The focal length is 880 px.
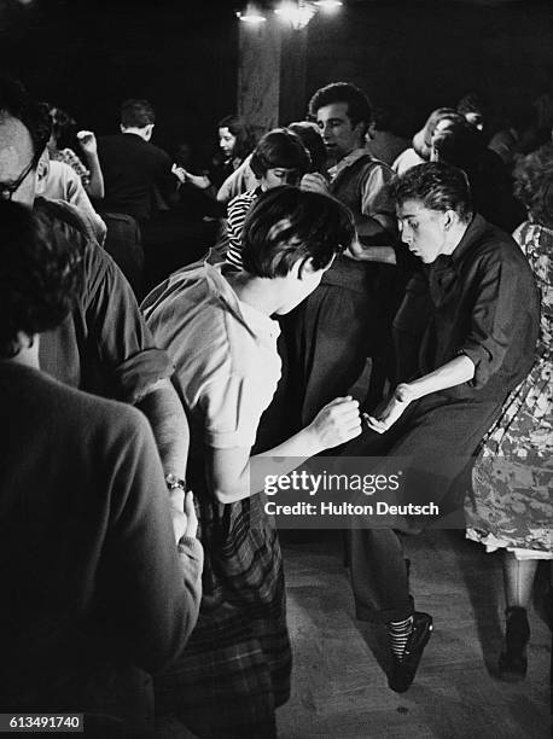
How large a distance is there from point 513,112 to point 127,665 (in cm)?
161

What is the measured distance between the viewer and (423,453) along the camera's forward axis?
2.24 m

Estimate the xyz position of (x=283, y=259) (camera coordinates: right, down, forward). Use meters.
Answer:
(0.01, -0.23, 1.86)

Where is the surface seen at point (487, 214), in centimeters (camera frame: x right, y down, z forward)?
(52, -38, 219)

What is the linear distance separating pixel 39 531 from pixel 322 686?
3.12 ft

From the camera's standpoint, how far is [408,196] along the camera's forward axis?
6.97 ft

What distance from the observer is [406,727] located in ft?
7.36

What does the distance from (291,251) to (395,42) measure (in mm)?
688

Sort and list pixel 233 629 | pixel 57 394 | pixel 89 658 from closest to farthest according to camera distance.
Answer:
pixel 57 394 → pixel 89 658 → pixel 233 629

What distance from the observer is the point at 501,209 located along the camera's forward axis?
220cm

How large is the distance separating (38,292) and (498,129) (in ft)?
4.39

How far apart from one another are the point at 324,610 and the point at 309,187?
1064 millimetres

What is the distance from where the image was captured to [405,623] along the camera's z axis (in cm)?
229

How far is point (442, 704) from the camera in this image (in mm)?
2279

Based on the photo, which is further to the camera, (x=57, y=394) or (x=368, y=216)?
(x=368, y=216)

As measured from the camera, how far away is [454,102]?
7.27 ft

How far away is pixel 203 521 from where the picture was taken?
6.59ft

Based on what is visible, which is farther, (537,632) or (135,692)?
(537,632)

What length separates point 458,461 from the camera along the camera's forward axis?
2301 mm

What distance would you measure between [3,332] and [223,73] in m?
0.98

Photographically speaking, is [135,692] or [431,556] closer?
[135,692]

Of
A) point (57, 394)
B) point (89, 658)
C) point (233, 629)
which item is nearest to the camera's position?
point (57, 394)

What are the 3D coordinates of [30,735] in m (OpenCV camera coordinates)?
(-0.55, 0.81, 1.96)
